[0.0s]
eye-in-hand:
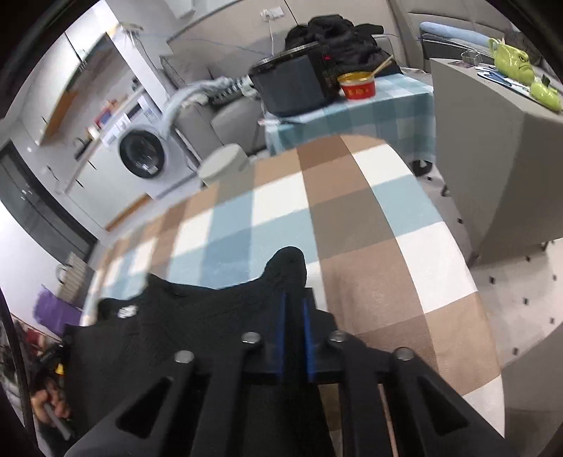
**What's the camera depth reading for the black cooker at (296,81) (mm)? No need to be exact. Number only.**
544

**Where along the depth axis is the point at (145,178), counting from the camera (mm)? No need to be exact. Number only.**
1633

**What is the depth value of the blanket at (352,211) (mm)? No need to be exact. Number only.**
192

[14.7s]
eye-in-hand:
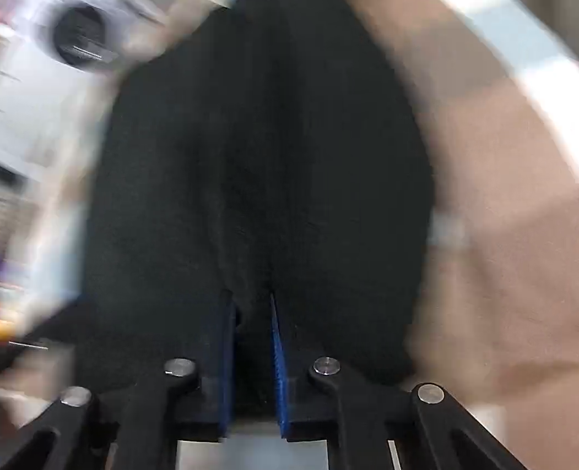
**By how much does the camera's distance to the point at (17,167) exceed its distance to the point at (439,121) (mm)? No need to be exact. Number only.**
2427

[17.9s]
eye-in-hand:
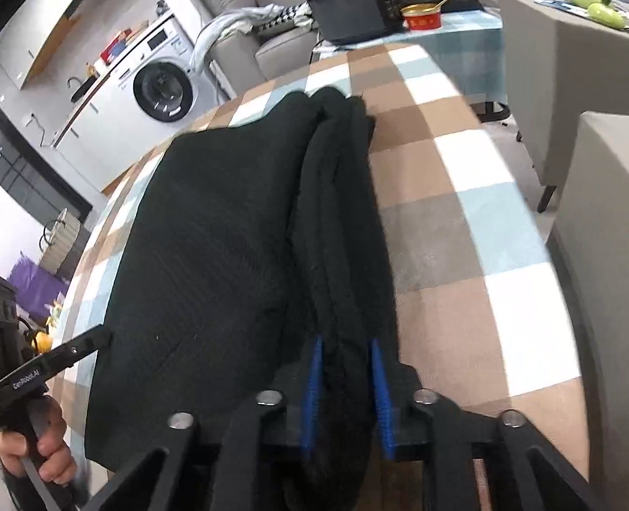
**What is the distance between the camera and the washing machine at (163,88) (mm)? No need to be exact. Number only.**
1731

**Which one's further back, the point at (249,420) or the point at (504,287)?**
point at (504,287)

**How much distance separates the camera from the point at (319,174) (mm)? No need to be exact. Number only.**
185

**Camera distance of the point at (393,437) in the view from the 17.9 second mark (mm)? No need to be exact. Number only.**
63

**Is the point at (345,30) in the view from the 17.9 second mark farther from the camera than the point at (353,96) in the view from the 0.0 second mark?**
yes

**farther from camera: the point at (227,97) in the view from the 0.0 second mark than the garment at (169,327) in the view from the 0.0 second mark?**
yes

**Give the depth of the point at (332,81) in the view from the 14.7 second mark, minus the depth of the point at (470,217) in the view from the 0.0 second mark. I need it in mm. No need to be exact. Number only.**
-217

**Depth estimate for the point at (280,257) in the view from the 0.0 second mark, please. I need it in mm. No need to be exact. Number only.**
171

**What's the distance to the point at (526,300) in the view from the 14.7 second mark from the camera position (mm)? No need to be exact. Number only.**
105

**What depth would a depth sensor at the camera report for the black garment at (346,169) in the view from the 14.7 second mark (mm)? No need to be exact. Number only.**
166

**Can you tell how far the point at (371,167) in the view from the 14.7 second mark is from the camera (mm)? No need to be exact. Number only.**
161

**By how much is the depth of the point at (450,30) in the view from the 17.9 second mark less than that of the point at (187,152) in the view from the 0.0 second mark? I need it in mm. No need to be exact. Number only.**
1087

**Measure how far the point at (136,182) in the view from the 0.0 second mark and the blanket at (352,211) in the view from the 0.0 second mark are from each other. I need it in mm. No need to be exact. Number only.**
2475

